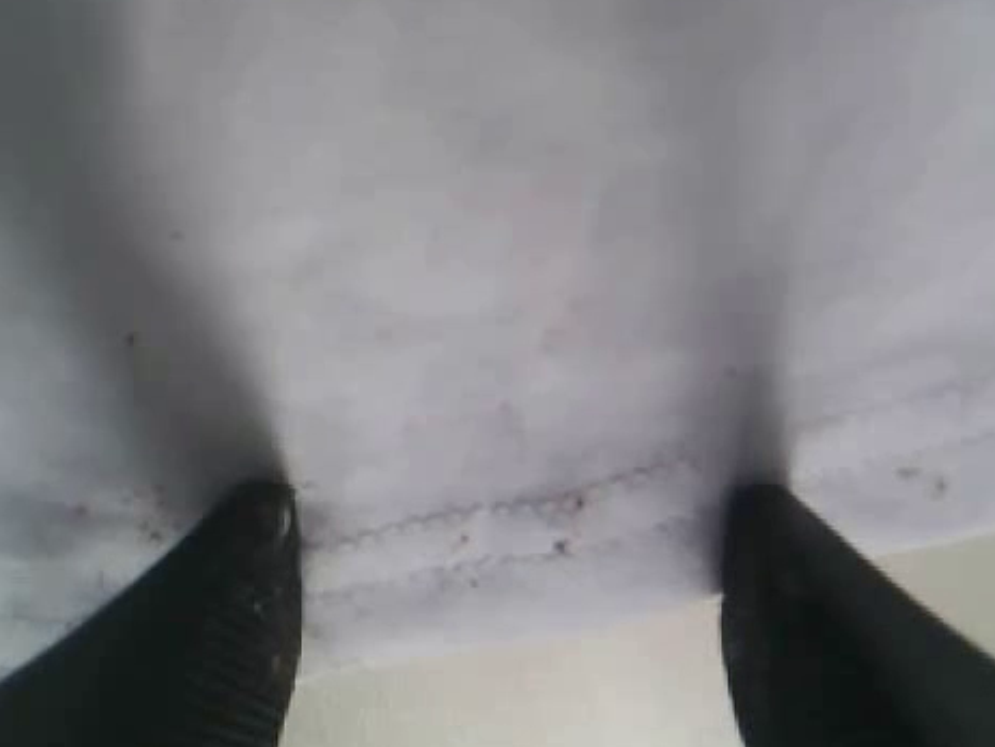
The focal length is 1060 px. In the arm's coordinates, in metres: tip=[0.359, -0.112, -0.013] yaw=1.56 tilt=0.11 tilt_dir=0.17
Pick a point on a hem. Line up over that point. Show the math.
Hem: at (470, 547)
Going straight down, the gripper lands at: (505, 552)
Offset right in the picture ≈ -0.004 m
Offset up in the picture ≈ 0.000 m
Picture right, in the arm's axes = (cos(yaw), sin(yaw)) = (cos(1.56), sin(1.56)) = (0.011, 1.000)
Picture up, in the arm's axes = (-sin(yaw), cos(yaw)) = (-1.000, 0.011)
Move = offset right × picture right + offset up × picture up = -0.004 × (0.011, 1.000) + 0.000 × (-1.000, 0.011) = (0.000, -0.004) m
New position = tip + move = (0.359, -0.112) + (0.000, -0.004) = (0.359, -0.116) m
Distance to move = √(0.000² + (-0.004)²) = 0.004 m
Lined up before the move (within 0.02 m)? 0.004 < 0.02, so yes
